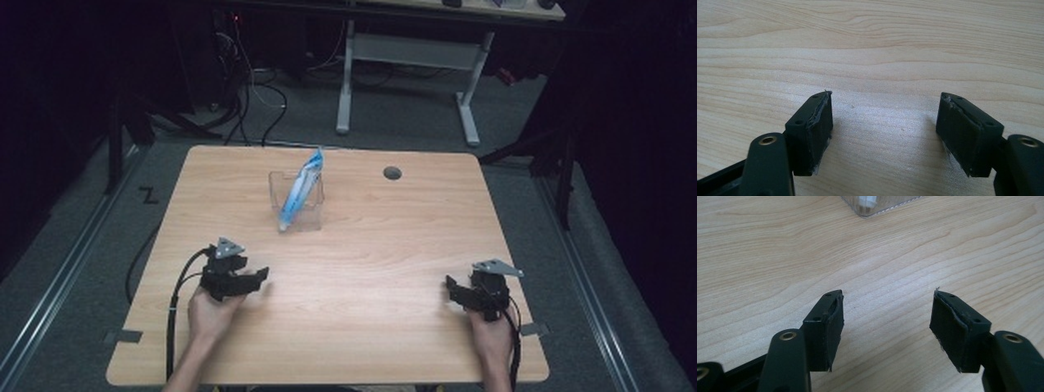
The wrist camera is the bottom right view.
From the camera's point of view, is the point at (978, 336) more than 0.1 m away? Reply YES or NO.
NO
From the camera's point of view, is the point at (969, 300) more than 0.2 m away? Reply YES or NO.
NO
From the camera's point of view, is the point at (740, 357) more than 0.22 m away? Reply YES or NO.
NO
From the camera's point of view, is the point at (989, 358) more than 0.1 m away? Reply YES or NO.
NO
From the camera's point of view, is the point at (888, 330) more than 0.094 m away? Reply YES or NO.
YES
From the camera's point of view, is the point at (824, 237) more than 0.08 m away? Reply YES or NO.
YES
